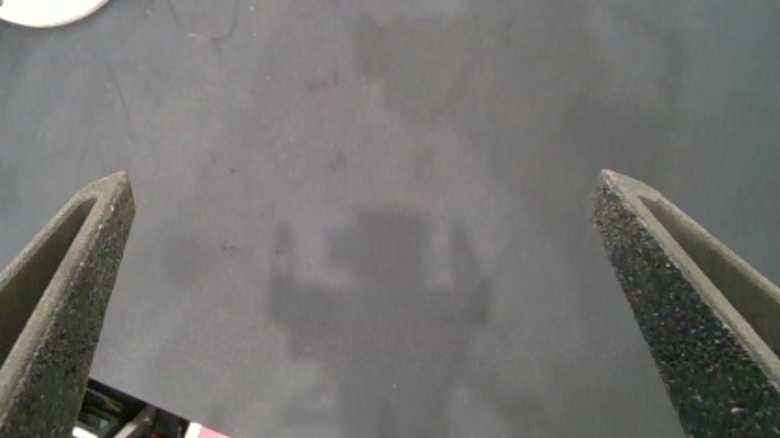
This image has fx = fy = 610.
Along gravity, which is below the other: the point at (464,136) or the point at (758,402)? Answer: point at (464,136)
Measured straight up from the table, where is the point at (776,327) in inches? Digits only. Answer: 10.9
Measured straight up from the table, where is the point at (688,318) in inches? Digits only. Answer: 10.7
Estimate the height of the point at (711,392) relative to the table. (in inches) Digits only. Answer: 10.9
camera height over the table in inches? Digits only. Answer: 14.6
